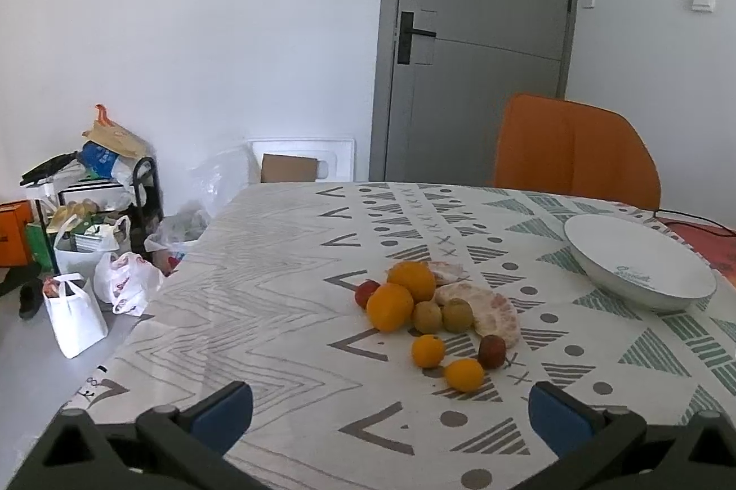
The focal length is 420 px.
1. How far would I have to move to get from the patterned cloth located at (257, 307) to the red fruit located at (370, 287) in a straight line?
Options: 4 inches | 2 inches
4 inches
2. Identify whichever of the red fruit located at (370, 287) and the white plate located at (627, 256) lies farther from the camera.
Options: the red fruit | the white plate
the white plate
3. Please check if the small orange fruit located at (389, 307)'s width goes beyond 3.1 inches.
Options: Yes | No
No
